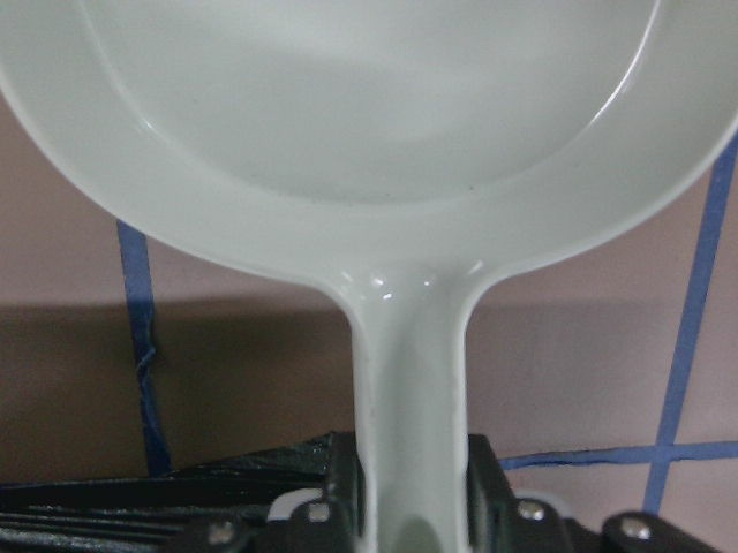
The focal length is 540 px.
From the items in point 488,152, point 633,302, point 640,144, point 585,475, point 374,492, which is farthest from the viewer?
point 585,475

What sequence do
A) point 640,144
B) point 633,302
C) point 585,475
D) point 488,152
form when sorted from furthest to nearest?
point 585,475, point 633,302, point 488,152, point 640,144

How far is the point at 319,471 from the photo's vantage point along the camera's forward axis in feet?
0.769

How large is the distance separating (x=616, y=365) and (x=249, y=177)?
0.181 meters

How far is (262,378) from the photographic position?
0.230 m

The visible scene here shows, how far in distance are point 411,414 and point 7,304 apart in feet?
0.548

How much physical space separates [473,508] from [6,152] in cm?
19.8

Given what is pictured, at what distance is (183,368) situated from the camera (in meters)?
0.225

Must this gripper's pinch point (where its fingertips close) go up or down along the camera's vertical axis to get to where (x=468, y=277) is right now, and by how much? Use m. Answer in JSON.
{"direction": "up", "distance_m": 0.057}

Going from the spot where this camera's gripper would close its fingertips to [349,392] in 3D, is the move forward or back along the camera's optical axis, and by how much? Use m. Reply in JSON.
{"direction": "forward", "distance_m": 0.076}

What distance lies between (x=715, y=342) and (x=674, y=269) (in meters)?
0.045

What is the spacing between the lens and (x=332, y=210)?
0.205 meters

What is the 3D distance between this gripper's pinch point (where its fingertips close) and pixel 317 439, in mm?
89

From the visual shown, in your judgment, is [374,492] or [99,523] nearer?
[374,492]

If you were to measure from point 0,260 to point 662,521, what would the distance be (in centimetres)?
23.0

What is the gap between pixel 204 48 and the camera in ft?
0.632

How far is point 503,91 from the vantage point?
0.206 m

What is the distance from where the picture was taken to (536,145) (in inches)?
8.21

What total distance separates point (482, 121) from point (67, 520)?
22.6 cm

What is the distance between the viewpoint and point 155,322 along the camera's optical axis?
0.218 meters

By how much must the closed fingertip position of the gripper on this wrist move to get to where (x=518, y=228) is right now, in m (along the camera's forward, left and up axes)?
(0.021, -0.038, 0.074)

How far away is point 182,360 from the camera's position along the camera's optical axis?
0.734 feet

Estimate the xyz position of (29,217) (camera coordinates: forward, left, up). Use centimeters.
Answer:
(20.1, 12.9, 2.2)

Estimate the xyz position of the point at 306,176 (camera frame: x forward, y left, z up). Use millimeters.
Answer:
(206, 25, 38)

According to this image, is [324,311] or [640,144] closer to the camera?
[640,144]

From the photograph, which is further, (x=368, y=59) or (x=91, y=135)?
(x=368, y=59)

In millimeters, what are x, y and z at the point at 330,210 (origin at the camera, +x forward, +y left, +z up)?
(205, 16, 25)
